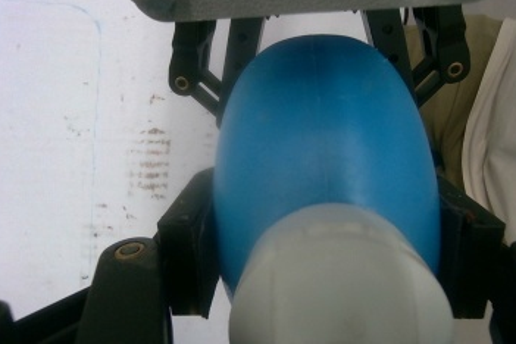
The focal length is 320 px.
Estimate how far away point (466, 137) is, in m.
0.423
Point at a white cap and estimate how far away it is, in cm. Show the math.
Position in the image: (338, 287)
Endpoints: (243, 274), (431, 274)
Apparent size = 431 - 243 = 188 px
Physical size ≈ 3.1 cm
Depth = focal length · physical size / apparent size = 320 · 3.1 / 188 = 5.3 cm
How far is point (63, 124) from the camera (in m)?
0.323
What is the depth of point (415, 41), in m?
0.443
